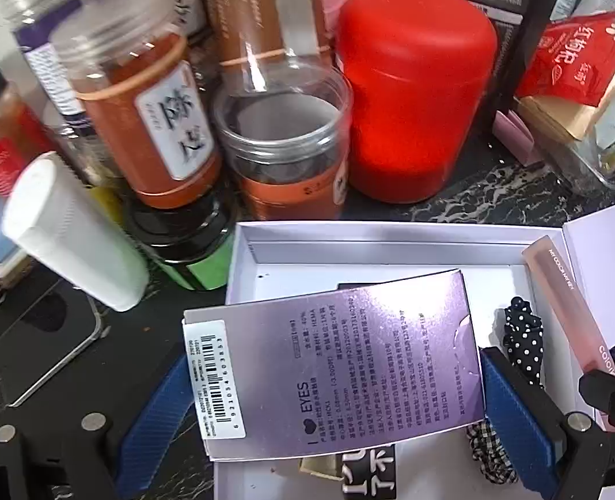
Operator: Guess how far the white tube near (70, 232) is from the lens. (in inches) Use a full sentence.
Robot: The distance between the lens and the white tube near (70, 232) is 6.8 in.
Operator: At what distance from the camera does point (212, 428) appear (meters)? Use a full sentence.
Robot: Point (212, 428) lies at roughly 0.095 m from the camera.
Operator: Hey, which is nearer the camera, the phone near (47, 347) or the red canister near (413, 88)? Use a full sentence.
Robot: Measured from the camera, the closer of the phone near (47, 347) and the red canister near (413, 88) is the red canister.
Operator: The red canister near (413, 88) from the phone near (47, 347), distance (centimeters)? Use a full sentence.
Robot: The segment joining the red canister near (413, 88) and the phone near (47, 347) has a length of 34.2 cm.
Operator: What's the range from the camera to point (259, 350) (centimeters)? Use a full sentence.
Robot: The estimated depth of point (259, 350) from the camera is 9.9 cm.
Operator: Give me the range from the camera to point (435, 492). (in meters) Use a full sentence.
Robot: The distance between the lens and point (435, 492) is 0.182 m.
